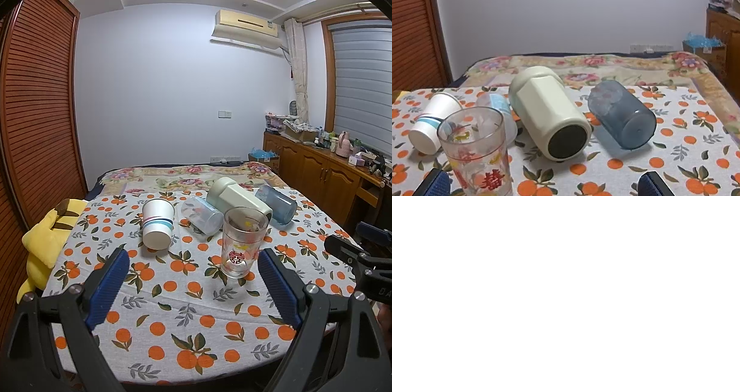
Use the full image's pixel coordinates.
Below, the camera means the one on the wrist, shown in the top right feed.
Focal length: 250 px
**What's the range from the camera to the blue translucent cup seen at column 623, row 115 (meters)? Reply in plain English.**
Seen from the camera, the blue translucent cup seen at column 623, row 115 lies at a depth of 0.318 metres.

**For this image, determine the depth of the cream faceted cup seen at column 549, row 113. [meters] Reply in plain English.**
The z-distance from the camera to the cream faceted cup seen at column 549, row 113 is 0.309 metres.

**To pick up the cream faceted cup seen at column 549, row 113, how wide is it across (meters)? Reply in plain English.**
The width across the cream faceted cup seen at column 549, row 113 works out to 0.071 metres.

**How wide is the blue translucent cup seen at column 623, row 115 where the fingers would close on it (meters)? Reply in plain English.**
From the image, the width of the blue translucent cup seen at column 623, row 115 is estimated at 0.061 metres.

